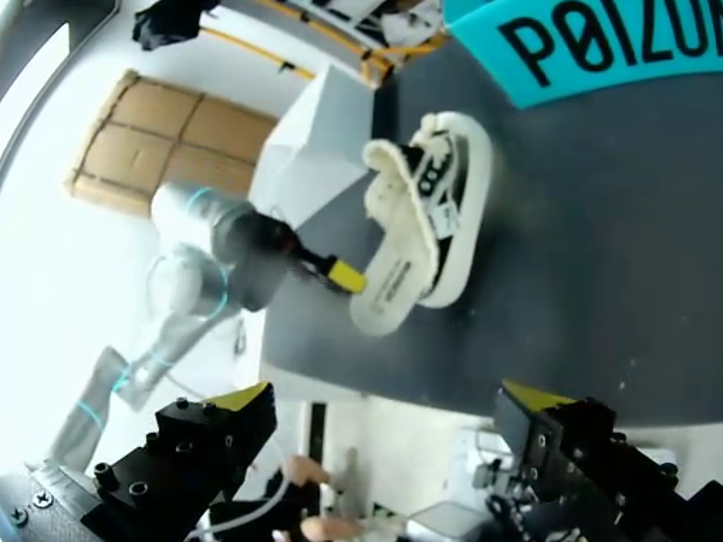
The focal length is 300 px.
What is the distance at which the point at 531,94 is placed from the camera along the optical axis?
278 millimetres

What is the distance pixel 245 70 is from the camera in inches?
65.41

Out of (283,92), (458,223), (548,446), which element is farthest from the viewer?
(283,92)

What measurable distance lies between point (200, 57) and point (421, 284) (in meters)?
2.273

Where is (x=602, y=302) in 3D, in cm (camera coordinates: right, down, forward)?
(20.9, 2.6, 19.9)

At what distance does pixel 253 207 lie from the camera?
39.8 cm

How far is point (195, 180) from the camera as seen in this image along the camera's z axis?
4.501 feet

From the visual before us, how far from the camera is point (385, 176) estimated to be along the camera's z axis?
13.90 inches

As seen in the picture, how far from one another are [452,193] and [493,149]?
99 millimetres

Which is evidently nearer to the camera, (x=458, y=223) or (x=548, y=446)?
(x=548, y=446)

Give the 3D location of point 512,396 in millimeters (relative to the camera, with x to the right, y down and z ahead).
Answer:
(50, 43, 86)

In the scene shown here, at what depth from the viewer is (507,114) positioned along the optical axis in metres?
0.330

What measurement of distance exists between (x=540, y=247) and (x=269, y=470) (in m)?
1.909

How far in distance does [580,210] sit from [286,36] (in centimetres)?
231.0

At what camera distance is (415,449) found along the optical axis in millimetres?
1177

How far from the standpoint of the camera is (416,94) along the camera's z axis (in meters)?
0.515

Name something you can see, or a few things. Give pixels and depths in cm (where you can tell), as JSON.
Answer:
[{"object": "shoe", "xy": [388, 294], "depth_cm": 31.6}, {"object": "teal shoebox", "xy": [614, 31]}]

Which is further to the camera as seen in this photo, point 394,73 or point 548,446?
point 394,73
